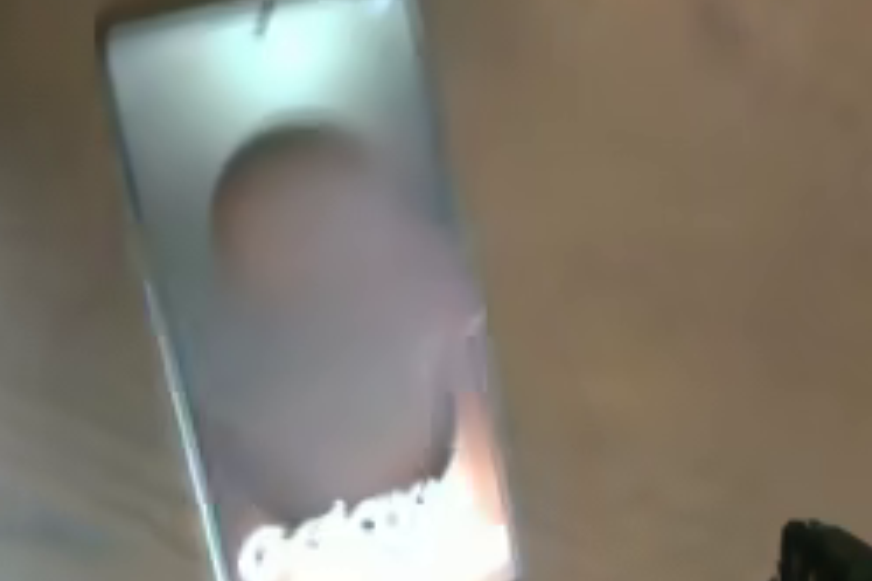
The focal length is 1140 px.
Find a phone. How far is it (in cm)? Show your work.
Pixel: (313, 299)
Opposite edges: (162, 357), (477, 288)
Apparent span = √((477 - 162)² + (357 - 288)²) = 322 px
Physical span ≈ 7.9 cm
Depth = focal length · physical span / apparent span = 1140 · 7.9 / 322 = 28.0 cm
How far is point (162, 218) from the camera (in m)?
0.257
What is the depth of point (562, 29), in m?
0.296
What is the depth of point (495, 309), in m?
0.297
